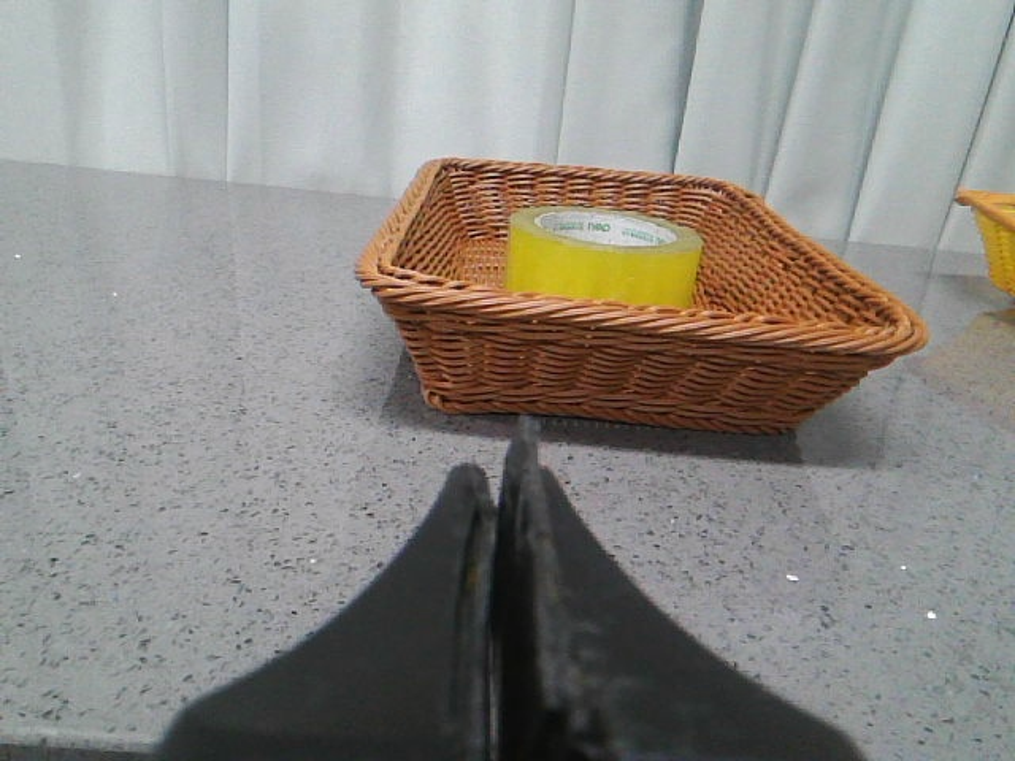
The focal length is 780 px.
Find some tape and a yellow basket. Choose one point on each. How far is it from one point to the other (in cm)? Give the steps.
Tape: at (576, 252), depth ≈ 40.1 cm
Yellow basket: at (988, 213), depth ≈ 59.5 cm
Difference in the image plane ≈ 33.3 cm
Depth difference = 59.5 - 40.1 = 19.4 cm
Total distance = √(difference in the image plane² + depth difference²) = √(33.3² + 19.4²) = 38.5 cm
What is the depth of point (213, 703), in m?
0.055
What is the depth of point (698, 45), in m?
0.715
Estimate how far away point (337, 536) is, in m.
0.262
